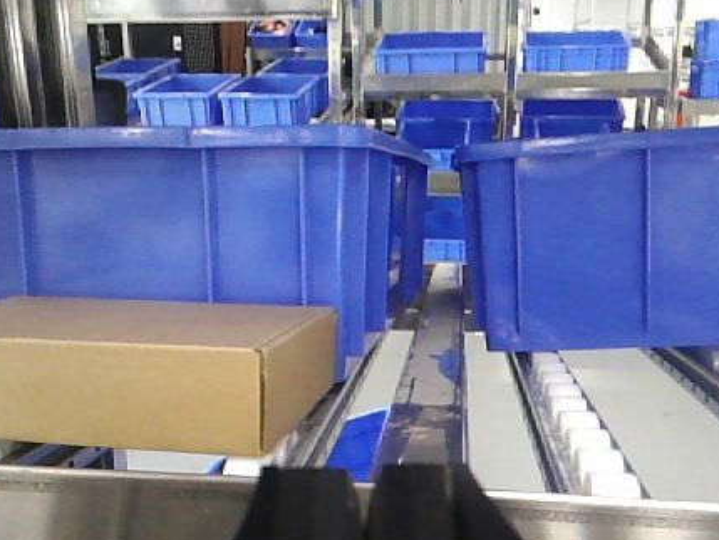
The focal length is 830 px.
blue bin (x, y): x=156, y=228
